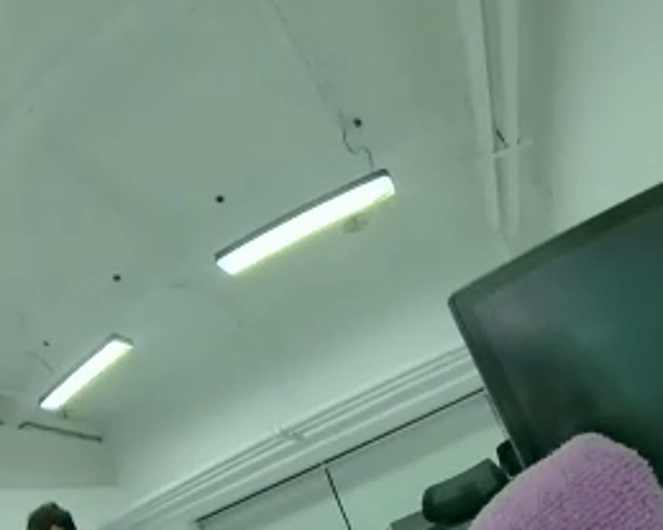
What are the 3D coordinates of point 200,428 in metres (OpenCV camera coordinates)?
(-1.484, 1.639, 4.105)

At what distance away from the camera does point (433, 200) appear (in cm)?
341.8

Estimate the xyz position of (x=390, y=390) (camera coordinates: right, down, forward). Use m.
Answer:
(0.451, 1.026, 3.123)

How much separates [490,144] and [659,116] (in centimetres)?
113.3

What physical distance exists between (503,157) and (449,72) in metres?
0.67

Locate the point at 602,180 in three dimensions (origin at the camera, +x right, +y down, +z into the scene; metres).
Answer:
(1.466, -0.583, 1.900)

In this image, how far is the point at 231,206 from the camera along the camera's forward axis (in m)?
3.11

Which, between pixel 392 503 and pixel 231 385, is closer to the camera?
pixel 392 503

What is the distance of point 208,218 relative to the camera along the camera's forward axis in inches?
123.81

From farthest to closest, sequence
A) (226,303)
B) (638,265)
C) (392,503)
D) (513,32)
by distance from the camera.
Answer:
(226,303) > (392,503) > (513,32) > (638,265)

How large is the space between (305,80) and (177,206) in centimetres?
122.5

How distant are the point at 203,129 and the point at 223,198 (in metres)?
0.58

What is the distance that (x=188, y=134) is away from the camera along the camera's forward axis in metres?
2.59

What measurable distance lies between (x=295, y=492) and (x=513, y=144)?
373.8cm

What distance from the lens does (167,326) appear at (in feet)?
12.82

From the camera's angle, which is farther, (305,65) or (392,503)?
(392,503)

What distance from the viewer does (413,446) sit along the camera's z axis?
3.35 metres

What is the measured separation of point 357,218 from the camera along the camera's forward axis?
9.004 ft

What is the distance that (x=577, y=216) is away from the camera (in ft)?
7.99

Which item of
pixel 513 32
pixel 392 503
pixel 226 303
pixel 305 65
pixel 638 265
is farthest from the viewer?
pixel 226 303

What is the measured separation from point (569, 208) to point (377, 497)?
3.11 metres

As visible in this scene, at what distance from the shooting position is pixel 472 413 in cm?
323.0

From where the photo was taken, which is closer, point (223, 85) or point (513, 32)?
point (513, 32)
